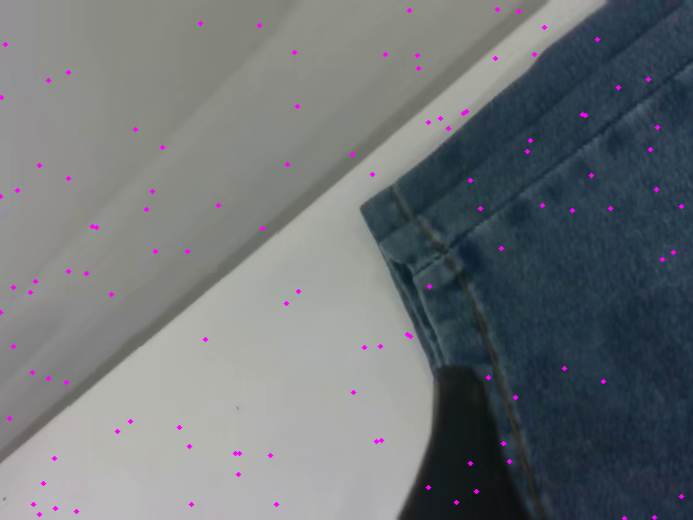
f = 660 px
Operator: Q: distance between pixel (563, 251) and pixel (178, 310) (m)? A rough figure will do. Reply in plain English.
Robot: The vector from pixel (563, 251) to pixel (178, 310) has a length of 0.18 m.
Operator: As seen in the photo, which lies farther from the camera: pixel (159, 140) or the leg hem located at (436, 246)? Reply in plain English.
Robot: Of the pair pixel (159, 140) and the leg hem located at (436, 246), the one farther out is pixel (159, 140).
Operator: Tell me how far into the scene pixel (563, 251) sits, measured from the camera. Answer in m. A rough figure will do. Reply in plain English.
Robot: The distance between the lens and pixel (563, 251) is 0.23 m.
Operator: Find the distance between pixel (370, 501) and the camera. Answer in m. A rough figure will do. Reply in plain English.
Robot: In camera coordinates, pixel (370, 501) has a depth of 0.25 m.
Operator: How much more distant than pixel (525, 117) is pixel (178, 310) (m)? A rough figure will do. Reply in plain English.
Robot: The additional distance from the camera to pixel (178, 310), beyond pixel (525, 117), is 0.08 m.
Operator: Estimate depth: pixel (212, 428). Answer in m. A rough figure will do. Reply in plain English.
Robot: The estimated depth of pixel (212, 428) from the camera is 0.29 m.
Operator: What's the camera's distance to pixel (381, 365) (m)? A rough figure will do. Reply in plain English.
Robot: From the viewpoint of this photo, pixel (381, 365) is 0.26 m away.
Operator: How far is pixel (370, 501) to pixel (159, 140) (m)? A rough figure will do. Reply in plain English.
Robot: The direct distance between pixel (370, 501) and pixel (159, 140) works out to 0.18 m.
